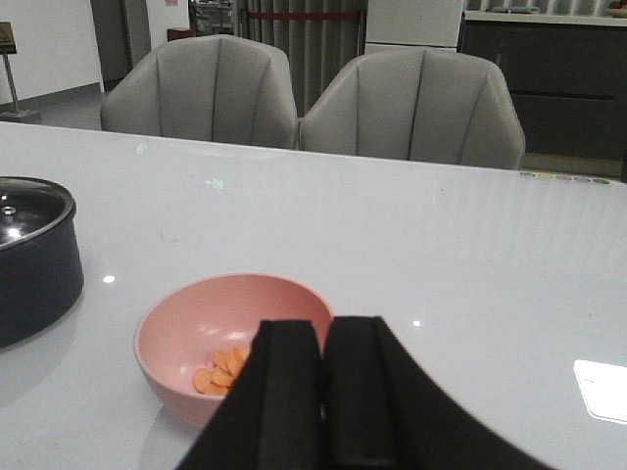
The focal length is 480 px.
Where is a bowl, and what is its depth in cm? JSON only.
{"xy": [214, 313], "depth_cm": 40.2}
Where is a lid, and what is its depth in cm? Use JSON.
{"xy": [35, 205], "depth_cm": 49.5}
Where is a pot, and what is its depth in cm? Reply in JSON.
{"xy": [40, 259], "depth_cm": 38.4}
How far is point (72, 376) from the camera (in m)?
0.364
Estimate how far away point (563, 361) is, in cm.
39.5
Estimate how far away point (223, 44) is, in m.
1.223
